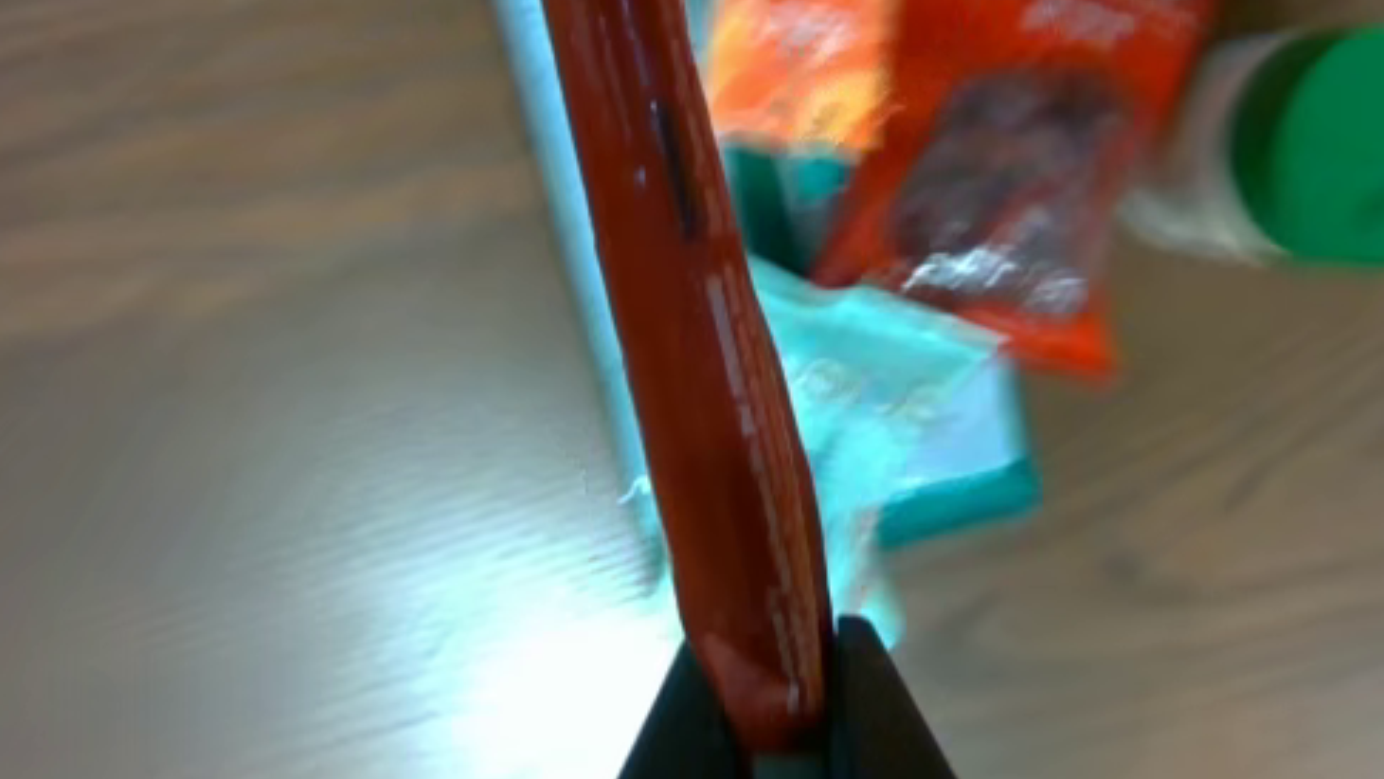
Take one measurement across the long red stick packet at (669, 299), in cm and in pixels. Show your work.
Real size ≈ 1.1 cm
Edge pixels: (614, 312), (747, 282)
Apparent size = sqrt((747 - 614)^2 + (312 - 282)^2) = 136 px
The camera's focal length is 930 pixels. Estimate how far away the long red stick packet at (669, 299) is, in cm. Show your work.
Distance = focal length * real size / apparent size = 930 * 1.1 / 136 = 7.5 cm
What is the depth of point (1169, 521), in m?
0.359
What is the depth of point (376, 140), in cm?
27.5
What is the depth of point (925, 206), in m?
0.275
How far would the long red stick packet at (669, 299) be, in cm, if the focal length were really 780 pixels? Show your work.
Distance = focal length * real size / apparent size = 780 * 1.1 / 136 = 6.3 cm
